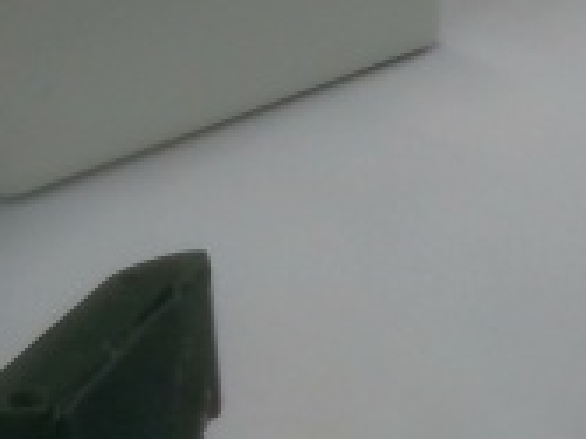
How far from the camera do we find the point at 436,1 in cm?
43.2

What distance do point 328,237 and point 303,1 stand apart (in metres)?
0.143

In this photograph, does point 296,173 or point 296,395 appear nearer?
point 296,395

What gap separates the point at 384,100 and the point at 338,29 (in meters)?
0.044

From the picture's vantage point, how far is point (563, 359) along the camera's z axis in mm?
234

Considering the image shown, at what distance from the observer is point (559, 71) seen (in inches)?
15.84

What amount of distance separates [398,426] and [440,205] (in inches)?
4.67

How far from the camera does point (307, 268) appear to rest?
11.84 inches

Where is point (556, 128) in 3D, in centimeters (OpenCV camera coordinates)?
(12.7, -4.5, 35.4)

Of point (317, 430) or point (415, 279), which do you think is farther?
point (415, 279)

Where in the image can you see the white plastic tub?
[166,15]

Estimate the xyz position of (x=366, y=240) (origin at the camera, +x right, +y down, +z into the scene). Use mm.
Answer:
(31, 8, 309)

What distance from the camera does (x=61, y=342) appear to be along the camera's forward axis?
75mm

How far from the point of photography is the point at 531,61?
419mm

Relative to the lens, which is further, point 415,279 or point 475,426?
point 415,279

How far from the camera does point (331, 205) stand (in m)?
0.335

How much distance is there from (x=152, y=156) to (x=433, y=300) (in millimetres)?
184

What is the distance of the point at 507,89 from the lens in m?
0.395
